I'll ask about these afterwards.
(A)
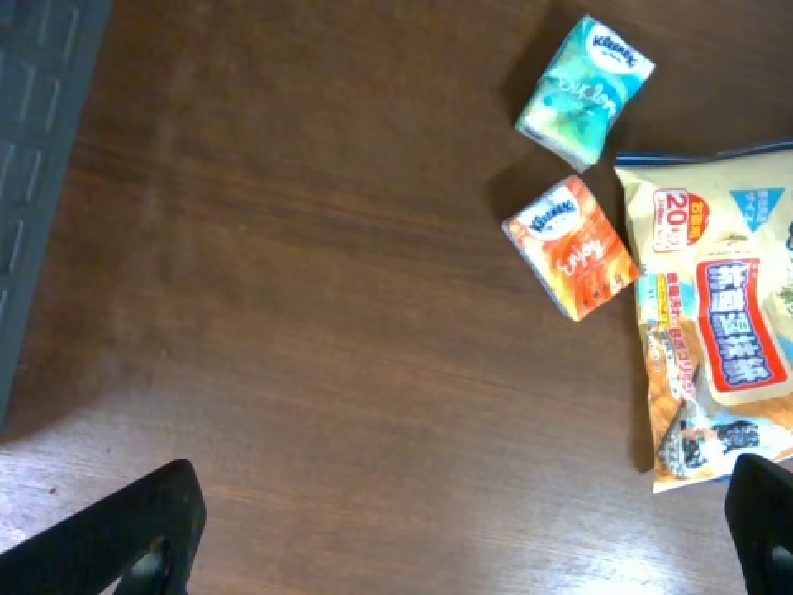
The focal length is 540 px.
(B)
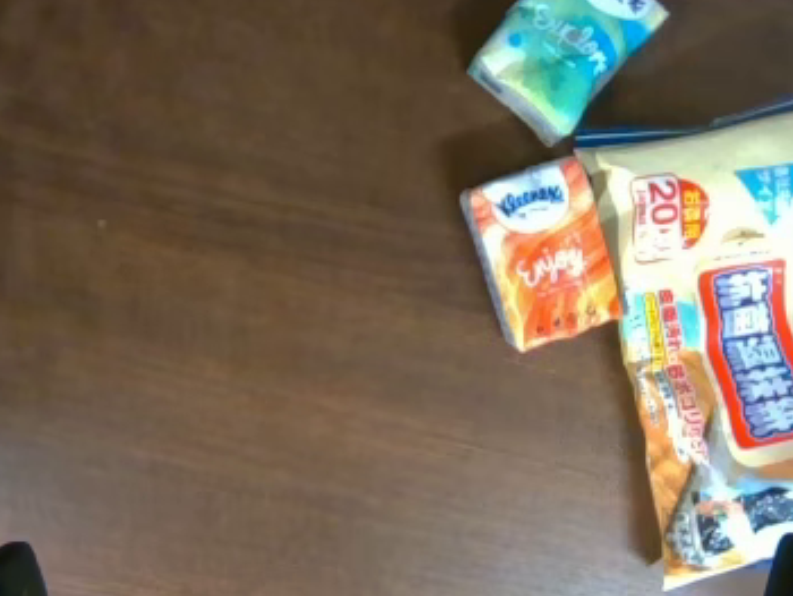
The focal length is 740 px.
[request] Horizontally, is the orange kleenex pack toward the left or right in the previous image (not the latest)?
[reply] right
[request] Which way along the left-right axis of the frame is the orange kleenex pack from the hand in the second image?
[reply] right
